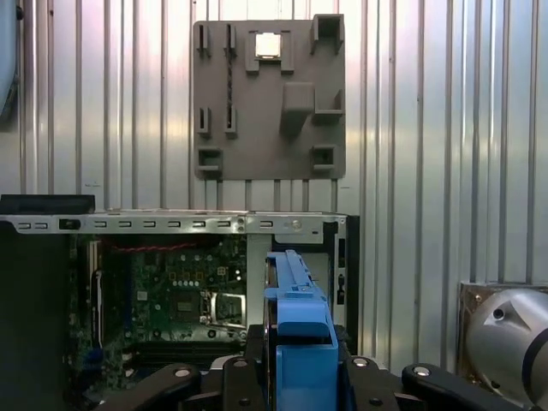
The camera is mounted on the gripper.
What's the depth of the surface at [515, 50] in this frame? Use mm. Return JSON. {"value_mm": 471}
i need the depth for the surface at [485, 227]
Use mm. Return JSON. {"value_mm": 476}
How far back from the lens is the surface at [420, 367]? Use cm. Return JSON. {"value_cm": 11.4}
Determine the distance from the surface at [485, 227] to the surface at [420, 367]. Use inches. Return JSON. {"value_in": 17.4}
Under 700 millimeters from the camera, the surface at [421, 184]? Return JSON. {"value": true}
